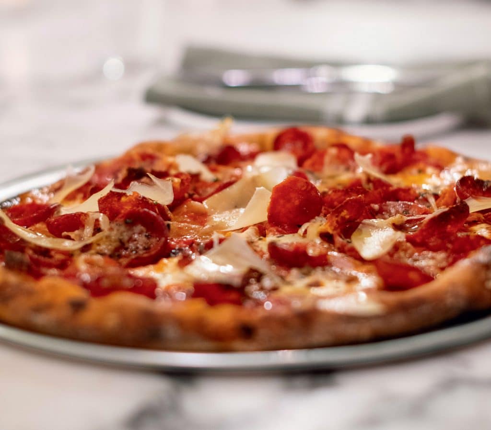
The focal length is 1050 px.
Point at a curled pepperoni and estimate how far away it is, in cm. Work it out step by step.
Pixel: (128, 203)
Edge pixels: (99, 202), (166, 208)
Size in pixels = √((166 - 99)² + (208 - 202)²) = 67 px
Real size ≈ 3.4 cm
Distance = focal length × real size / size in pixels = 1050 × 3.4 / 67 = 53.3 cm
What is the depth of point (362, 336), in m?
0.420
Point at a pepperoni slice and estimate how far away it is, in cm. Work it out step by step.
Pixel: (109, 279)
Edge pixels: (65, 270), (157, 288)
Size in pixels = √((157 - 65)² + (288 - 270)²) = 94 px
Real size ≈ 4.0 cm
Distance = focal length × real size / size in pixels = 1050 × 4.0 / 94 = 44.7 cm
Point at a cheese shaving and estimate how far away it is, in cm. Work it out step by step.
Pixel: (227, 262)
Edge pixels: (183, 270), (260, 257)
Size in pixels = √((260 - 183)² + (270 - 257)²) = 78 px
Real size ≈ 3.5 cm
Distance = focal length × real size / size in pixels = 1050 × 3.5 / 78 = 47.1 cm
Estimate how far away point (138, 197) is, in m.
0.534
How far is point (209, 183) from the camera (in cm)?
59.9
